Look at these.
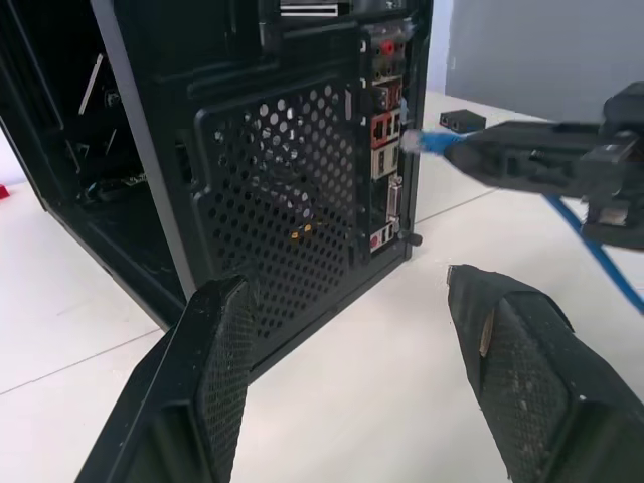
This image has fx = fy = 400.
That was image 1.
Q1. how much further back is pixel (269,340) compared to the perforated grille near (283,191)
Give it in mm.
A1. It's 32 millimeters farther away.

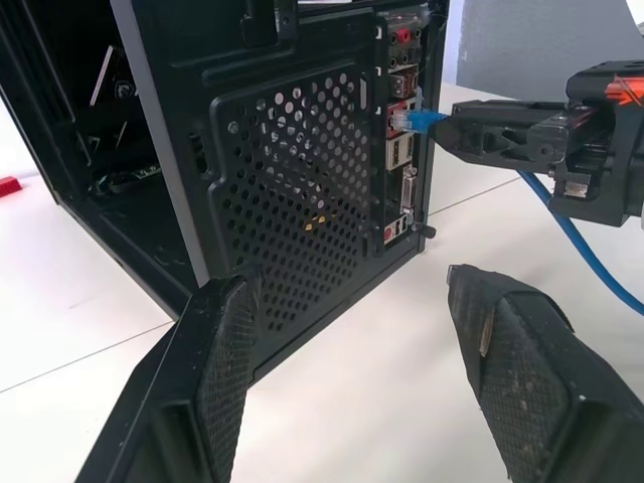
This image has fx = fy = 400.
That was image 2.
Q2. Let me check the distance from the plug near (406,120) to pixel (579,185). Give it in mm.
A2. Estimated: 105 millimeters.

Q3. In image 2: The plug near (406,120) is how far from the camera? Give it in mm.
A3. Around 236 millimeters.

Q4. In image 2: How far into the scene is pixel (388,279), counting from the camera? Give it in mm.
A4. Pixel (388,279) sits about 310 millimeters away.

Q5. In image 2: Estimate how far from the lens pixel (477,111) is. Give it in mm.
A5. It's roughly 190 millimeters from the lens.

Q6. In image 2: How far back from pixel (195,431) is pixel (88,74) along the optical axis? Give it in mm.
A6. About 331 millimeters.

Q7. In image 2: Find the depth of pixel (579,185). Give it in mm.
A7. It's about 164 millimeters away.

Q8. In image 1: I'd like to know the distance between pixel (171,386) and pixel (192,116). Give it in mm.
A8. Close to 123 millimeters.

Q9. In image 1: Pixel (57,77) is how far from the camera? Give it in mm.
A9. Roughly 380 millimeters.

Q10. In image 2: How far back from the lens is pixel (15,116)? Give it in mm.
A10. Close to 389 millimeters.

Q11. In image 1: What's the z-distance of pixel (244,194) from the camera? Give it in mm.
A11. The camera is 189 millimeters from pixel (244,194).

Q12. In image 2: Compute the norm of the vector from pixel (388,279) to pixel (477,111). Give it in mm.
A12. roughly 153 millimeters

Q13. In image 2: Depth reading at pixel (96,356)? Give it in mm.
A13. Roughly 259 millimeters.

